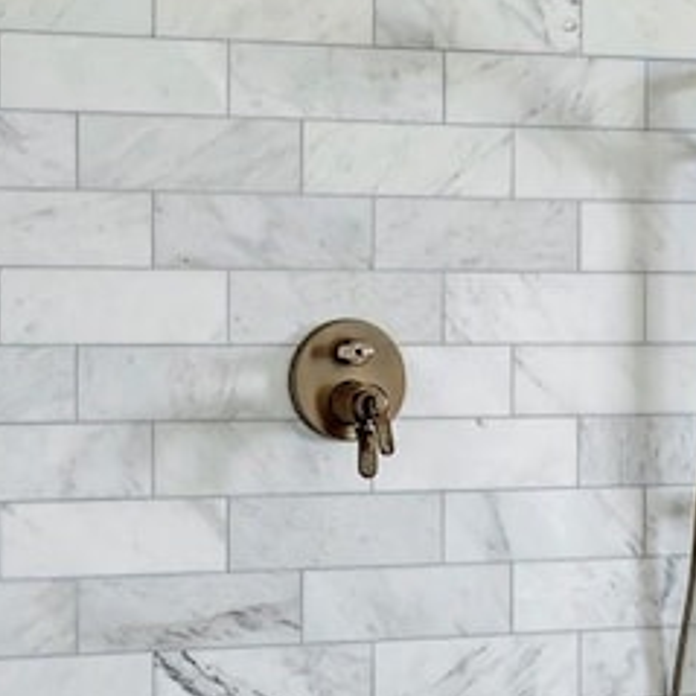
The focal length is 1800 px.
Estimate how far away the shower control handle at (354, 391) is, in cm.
258.2
